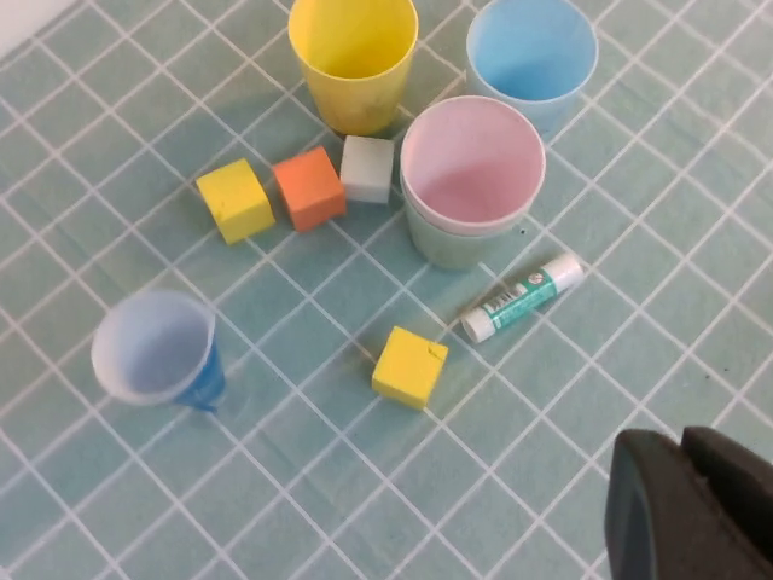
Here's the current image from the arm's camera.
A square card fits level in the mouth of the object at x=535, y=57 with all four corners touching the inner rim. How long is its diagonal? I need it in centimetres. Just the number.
7
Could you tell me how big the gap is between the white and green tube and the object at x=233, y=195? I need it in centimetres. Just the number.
14
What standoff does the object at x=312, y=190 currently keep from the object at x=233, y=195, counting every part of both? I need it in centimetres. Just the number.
1
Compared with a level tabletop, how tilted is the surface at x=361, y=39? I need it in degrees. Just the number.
77
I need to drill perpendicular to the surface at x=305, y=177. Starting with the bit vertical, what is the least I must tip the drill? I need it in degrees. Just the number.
1
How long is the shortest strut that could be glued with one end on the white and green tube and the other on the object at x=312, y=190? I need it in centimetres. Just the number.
10
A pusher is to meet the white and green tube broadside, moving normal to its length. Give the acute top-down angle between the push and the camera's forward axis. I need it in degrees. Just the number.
32
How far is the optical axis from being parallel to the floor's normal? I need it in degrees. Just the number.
19
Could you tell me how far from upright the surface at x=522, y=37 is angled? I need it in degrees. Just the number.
18
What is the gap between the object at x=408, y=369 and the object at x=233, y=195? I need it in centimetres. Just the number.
11
